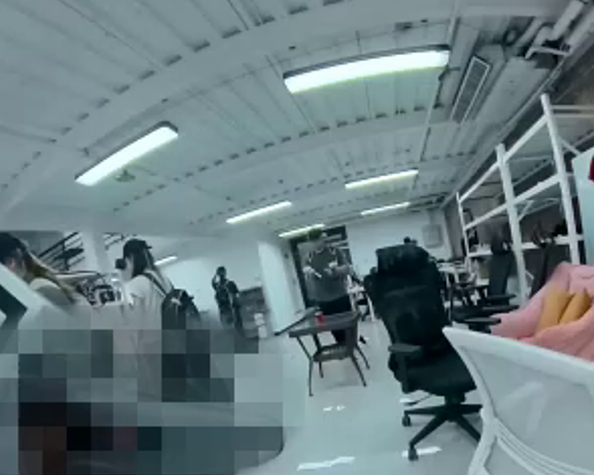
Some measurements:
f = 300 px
<question>Please report the distance between the lens and the white chair @ <570, 429>.</question>
<answer>about 0.31 m</answer>
<question>Is the spot at <152, 174> further back in the scene than the spot at <538, 320>?</question>
<answer>yes</answer>
<question>Estimate, in the real 3D scene, the distance from the white chair @ <570, 429> to the spot at <190, 85>.</question>
<answer>about 3.22 m</answer>
<question>Need depth of the spot at <332, 158> from the camera.</question>
<answer>about 5.00 m</answer>
<question>How far is the spot at <580, 453> from me, looking through this camera?</question>
<answer>about 0.29 m</answer>
